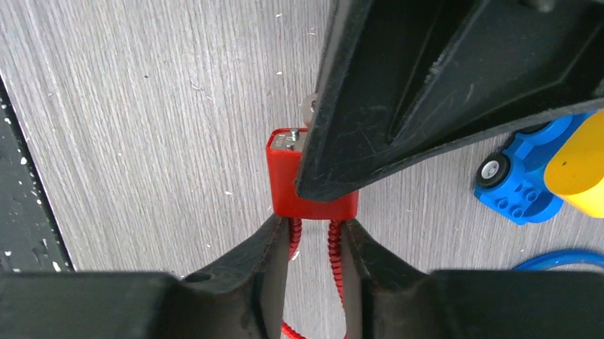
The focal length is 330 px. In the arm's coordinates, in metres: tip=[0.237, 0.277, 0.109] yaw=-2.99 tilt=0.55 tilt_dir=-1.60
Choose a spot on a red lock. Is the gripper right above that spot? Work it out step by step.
Red lock: at (291, 207)
Spot straight below the gripper: (302, 159)
Offset right in the picture ≈ -0.011 m
Offset up in the picture ≈ 0.015 m (as if seen from straight overhead; perspective puts the point's pixel below the landing spot)
Picture right, in the arm's axes = (cos(yaw), sin(yaw)) = (cos(-2.99), sin(-2.99)) = (-0.989, -0.151)
Picture up, in the arm's axes = (-sin(yaw), cos(yaw)) = (0.151, -0.989)
Move = offset right · picture right + offset up · picture up = -0.011 · (-0.989, -0.151) + 0.015 · (0.151, -0.989) = (0.013, -0.013) m
New position = tip + move = (0.237, 0.277) + (0.013, -0.013) = (0.250, 0.264) m
Length of the move = √(0.013² + (-0.013)²) = 0.018 m
Lined up (within 0.02 m)? 0.018 < 0.02, so yes
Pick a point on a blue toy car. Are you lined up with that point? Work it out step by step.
Blue toy car: at (510, 189)
Spot straight below the gripper: (302, 159)
Offset right in the picture ≈ 0.147 m
Offset up in the picture ≈ -0.016 m
Picture right, in the arm's axes = (cos(yaw), sin(yaw)) = (cos(-2.99), sin(-2.99)) = (-0.989, -0.151)
Picture up, in the arm's axes = (-sin(yaw), cos(yaw)) = (0.151, -0.989)
Move = offset right · picture right + offset up · picture up = 0.147 · (-0.989, -0.151) + (-0.016) · (0.151, -0.989) = (-0.148, -0.006) m
New position = tip + move = (0.237, 0.277) + (-0.148, -0.006) = (0.089, 0.271) m
Length of the move = √((-0.148)² + (-0.006)²) = 0.148 m
Lined up (within 0.02 m)? 0.148 ≥ 0.02, so no
